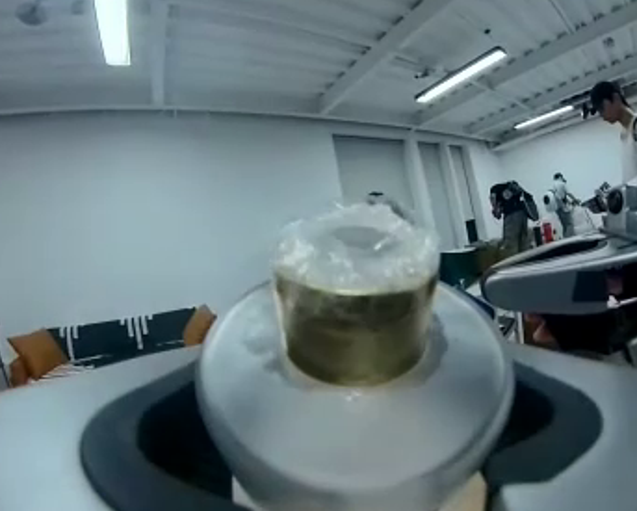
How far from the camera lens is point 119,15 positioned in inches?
43.18

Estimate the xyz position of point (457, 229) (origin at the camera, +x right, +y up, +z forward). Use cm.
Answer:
(268.8, 45.0, 500.5)

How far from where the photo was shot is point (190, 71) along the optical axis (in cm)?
230.5

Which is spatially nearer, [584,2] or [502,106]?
[584,2]

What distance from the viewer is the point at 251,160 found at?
10.331ft

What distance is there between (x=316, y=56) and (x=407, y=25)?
38.32 inches

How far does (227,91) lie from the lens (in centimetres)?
280.5

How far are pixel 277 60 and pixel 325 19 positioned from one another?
707 mm

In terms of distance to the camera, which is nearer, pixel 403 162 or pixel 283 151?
pixel 283 151

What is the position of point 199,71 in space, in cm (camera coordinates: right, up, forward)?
(-123.9, 177.0, 234.6)

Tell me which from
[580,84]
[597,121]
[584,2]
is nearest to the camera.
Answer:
[584,2]

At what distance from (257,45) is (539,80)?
432.5 centimetres

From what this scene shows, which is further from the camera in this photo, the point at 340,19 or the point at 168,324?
the point at 168,324

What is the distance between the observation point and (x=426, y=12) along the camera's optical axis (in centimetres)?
163.9

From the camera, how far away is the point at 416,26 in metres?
1.767

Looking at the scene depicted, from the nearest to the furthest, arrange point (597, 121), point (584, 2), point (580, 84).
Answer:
1. point (584, 2)
2. point (580, 84)
3. point (597, 121)

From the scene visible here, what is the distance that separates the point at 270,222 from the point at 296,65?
175.8 cm

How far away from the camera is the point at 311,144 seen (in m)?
3.535

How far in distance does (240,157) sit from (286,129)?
744mm

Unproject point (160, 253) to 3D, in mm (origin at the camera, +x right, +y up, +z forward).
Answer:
(-1579, -18, 2689)

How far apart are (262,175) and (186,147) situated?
912 millimetres

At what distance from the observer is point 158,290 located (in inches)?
105.40

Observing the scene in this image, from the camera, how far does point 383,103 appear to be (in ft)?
12.036
